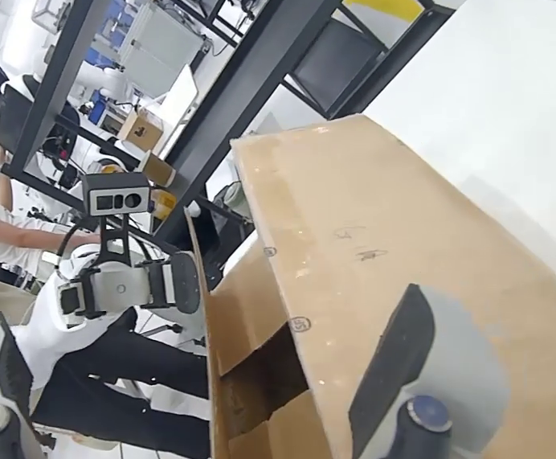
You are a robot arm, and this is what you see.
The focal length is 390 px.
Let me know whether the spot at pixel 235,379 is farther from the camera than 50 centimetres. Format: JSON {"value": false}
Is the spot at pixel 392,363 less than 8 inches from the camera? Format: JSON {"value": true}
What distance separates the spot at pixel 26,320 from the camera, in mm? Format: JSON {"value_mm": 833}
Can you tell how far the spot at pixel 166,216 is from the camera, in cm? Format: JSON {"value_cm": 84.1}
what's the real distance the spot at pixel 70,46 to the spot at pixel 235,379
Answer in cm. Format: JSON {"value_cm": 63.3}
